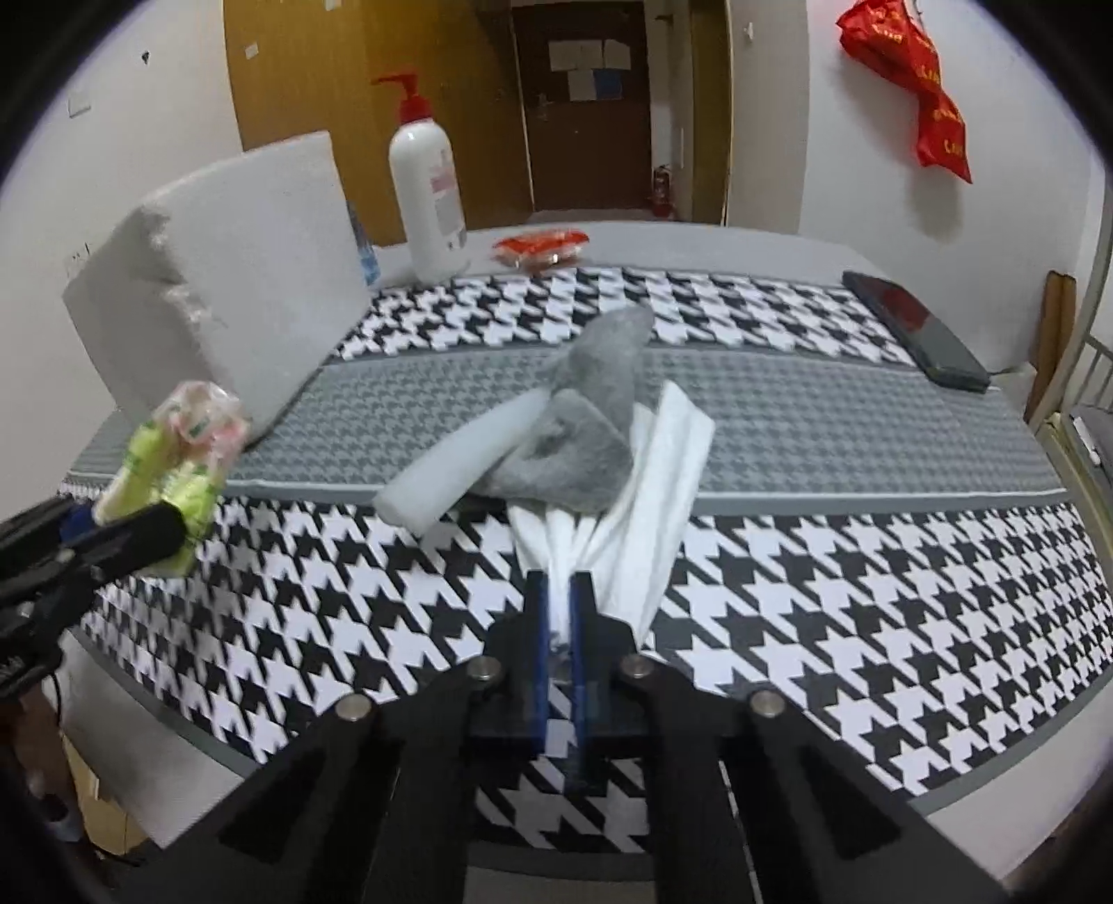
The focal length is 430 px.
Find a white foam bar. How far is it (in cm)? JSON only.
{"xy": [453, 462], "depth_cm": 14.6}
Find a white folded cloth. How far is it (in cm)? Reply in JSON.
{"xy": [647, 501], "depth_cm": 14.4}
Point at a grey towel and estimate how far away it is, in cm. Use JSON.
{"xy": [592, 424], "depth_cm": 13.5}
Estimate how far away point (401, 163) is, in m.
0.250
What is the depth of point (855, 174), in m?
0.772
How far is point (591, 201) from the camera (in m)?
3.184
